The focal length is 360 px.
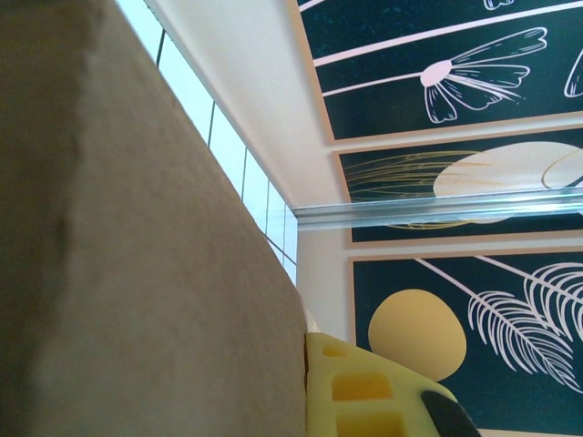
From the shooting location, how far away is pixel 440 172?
64.2 centimetres

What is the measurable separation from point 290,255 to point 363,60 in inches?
15.17

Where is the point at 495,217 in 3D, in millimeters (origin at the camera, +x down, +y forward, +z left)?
(-7, 729, -418)

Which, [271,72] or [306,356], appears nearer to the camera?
[306,356]

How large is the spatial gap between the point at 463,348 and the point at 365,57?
1.830 feet

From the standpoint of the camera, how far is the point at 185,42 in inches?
14.13

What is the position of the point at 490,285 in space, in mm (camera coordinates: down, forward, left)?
(126, 695, -390)

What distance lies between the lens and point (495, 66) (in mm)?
404

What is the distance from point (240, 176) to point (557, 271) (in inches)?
24.55

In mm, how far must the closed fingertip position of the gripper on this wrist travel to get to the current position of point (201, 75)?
374

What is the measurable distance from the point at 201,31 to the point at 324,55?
13.2 cm

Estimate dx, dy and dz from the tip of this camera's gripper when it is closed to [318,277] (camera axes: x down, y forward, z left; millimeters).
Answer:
(89, 689, -61)

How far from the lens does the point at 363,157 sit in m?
0.597

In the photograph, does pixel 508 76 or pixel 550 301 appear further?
pixel 550 301

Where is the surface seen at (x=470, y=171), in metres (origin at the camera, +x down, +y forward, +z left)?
(-0.087, 0.636, -0.321)

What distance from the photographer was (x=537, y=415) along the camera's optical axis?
0.609m

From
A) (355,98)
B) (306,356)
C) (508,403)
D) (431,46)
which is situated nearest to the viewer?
(306,356)

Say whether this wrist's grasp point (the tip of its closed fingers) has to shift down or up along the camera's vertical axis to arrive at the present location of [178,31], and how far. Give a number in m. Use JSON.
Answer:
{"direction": "up", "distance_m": 0.217}

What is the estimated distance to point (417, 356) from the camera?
2.252 feet

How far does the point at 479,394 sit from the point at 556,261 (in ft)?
0.949

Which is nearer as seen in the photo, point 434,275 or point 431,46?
point 431,46

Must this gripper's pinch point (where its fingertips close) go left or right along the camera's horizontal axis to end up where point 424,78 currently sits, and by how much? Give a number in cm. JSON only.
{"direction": "right", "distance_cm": 15.8}

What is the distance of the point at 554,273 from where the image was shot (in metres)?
0.672

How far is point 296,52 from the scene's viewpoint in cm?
39.0

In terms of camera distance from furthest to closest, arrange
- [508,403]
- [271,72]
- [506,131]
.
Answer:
[508,403] → [506,131] → [271,72]

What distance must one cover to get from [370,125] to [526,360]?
20.15 inches

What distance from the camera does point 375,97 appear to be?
459 millimetres
